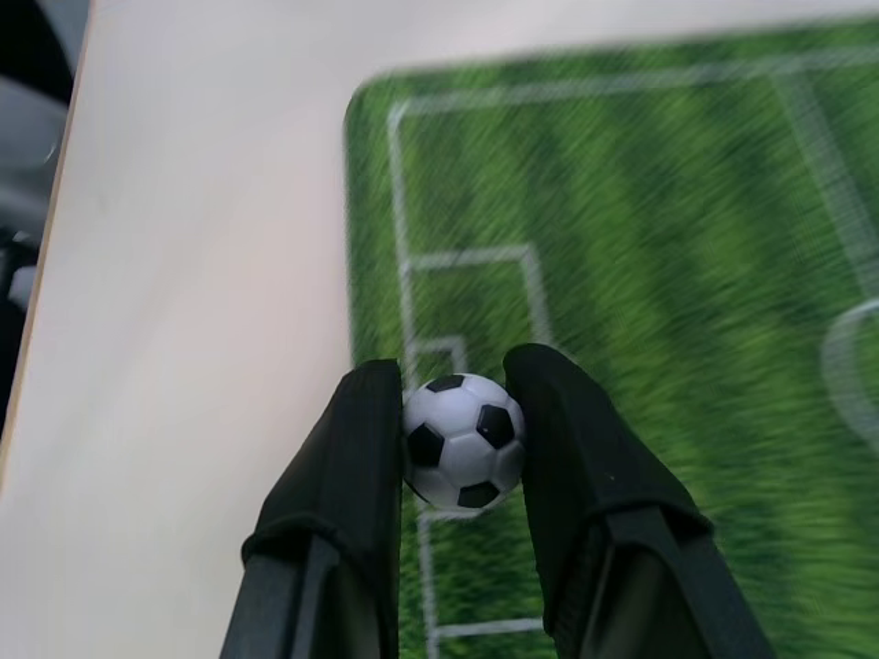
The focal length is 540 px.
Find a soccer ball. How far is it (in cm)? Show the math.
Location: (463, 440)
Edge pixels: (464, 374), (464, 515)
Span in pixels = 515 - 374 = 141 px
Real span ≈ 2.2 cm
Depth = focal length · real span / span in pixels = 540 · 2.2 / 141 = 8.4 cm
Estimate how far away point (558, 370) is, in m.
0.09
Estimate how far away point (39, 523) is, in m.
0.11
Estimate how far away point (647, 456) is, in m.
0.07
